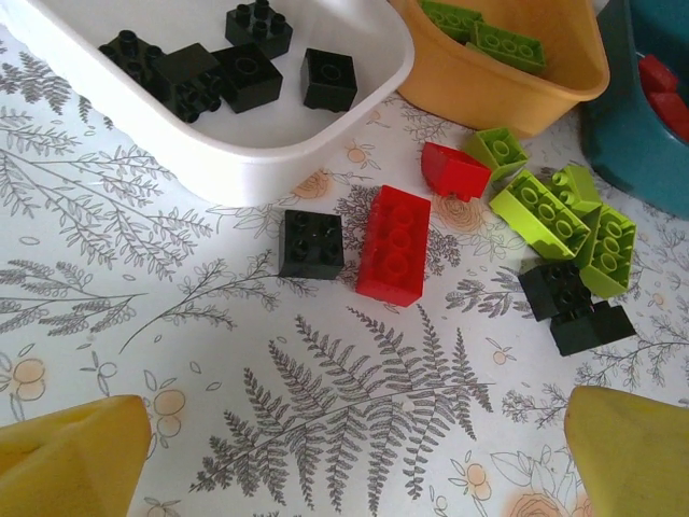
### Would the orange container near (x=506, y=92) get closer to the centre if the camera's view shifted right?
yes

### Suppose the black square lego near (x=312, y=242) stays put and the small red lego near (x=452, y=171) gets nudged toward it. Seen from the camera, does the small red lego near (x=452, y=171) slide right or left?
left

